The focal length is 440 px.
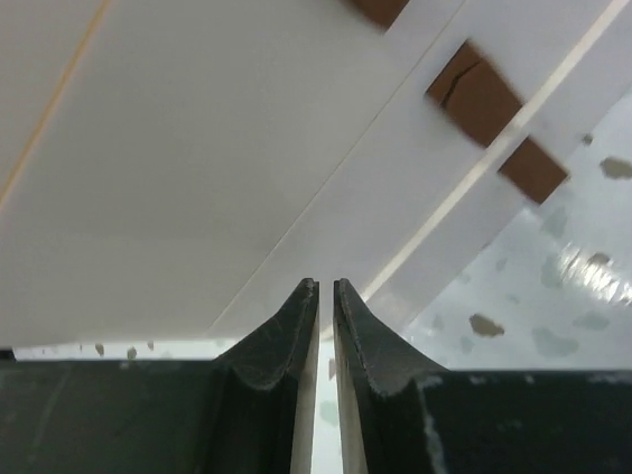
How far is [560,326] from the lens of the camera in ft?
0.731

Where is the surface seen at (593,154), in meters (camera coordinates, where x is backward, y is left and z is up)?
(-0.226, -0.146, 0.044)

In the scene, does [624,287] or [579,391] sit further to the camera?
[624,287]

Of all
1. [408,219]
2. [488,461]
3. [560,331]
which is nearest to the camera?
[488,461]

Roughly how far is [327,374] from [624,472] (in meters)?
0.283

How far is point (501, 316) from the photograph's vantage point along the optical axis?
0.791 feet

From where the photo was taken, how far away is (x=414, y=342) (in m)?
0.268

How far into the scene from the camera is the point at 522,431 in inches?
1.21

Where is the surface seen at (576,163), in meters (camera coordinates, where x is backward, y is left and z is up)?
(-0.231, -0.140, 0.040)

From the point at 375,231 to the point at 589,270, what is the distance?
0.117 metres

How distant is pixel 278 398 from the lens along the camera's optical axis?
60 millimetres

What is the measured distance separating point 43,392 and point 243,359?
1.97 inches

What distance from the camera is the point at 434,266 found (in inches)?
9.44

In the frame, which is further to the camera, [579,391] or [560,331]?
[560,331]

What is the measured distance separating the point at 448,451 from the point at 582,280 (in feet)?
0.745

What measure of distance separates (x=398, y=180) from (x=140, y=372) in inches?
6.15

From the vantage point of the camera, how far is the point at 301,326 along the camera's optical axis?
10.3 cm

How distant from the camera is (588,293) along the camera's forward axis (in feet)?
0.715

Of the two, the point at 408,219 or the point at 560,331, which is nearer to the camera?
the point at 408,219

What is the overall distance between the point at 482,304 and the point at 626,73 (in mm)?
138

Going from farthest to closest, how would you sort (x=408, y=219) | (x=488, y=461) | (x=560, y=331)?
(x=560, y=331) > (x=408, y=219) > (x=488, y=461)

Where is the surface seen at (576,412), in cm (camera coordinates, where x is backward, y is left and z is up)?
(-3.1, -1.9, -1.3)

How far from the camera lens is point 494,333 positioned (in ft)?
0.793
